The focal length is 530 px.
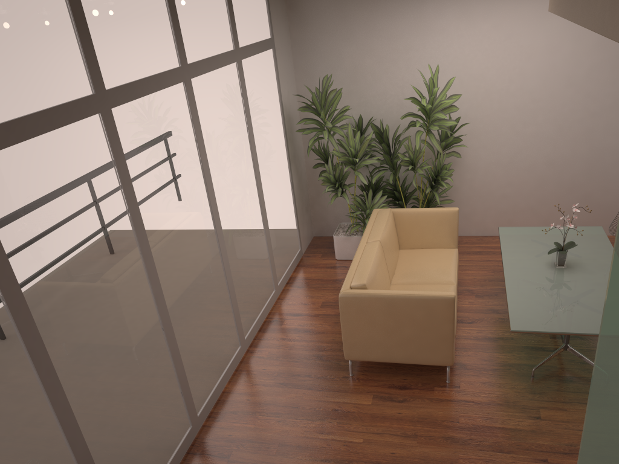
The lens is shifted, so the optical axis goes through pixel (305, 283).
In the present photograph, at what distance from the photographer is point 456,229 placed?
5353mm

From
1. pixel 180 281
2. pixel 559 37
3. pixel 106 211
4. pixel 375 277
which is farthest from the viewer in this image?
pixel 559 37

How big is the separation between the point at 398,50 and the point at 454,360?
343 centimetres

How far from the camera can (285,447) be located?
3.82 meters

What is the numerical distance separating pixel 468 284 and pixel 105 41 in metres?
4.05

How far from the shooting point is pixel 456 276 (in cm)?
490

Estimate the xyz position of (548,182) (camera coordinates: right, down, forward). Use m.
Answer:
(2.74, -1.15, 6.02)

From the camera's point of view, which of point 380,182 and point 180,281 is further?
point 380,182

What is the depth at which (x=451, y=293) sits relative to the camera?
3880 mm

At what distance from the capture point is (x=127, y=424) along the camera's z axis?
10.5 ft

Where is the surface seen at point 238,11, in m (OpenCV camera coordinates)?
(-0.58, -2.35, 4.61)

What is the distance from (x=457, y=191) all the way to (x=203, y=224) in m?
3.50

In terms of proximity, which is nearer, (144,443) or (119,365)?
(119,365)

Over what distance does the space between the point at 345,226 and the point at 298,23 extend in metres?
2.34

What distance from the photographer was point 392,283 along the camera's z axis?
4.95 meters

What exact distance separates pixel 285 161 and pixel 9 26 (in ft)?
12.3

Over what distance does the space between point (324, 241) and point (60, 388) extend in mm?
4666

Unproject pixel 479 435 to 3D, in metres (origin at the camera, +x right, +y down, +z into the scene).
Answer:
(1.21, 1.05, 3.71)

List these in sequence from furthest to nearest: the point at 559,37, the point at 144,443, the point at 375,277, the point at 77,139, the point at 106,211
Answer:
the point at 559,37 > the point at 375,277 > the point at 144,443 > the point at 106,211 > the point at 77,139

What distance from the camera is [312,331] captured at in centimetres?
511

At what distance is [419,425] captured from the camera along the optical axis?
3865 millimetres

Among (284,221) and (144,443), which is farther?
(284,221)

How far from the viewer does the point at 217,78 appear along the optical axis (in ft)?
13.9
